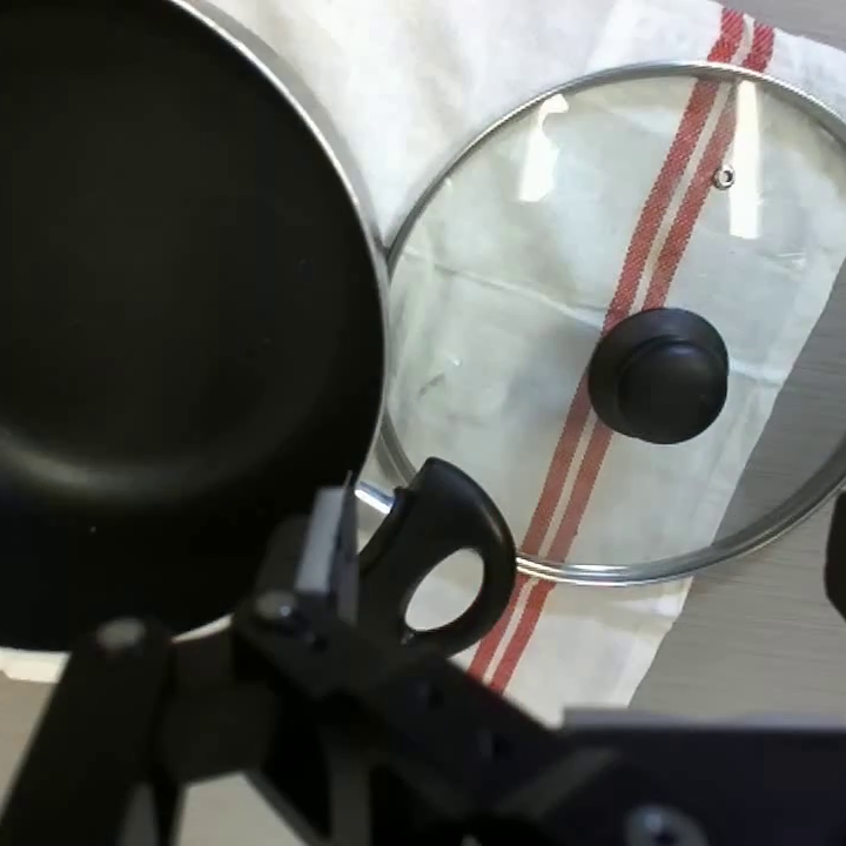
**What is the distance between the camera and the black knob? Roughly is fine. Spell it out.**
Three hundred fifty-six millimetres.

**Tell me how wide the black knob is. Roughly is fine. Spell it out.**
Fifty-seven millimetres.

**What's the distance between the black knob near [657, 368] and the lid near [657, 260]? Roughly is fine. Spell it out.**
Sixty-one millimetres.

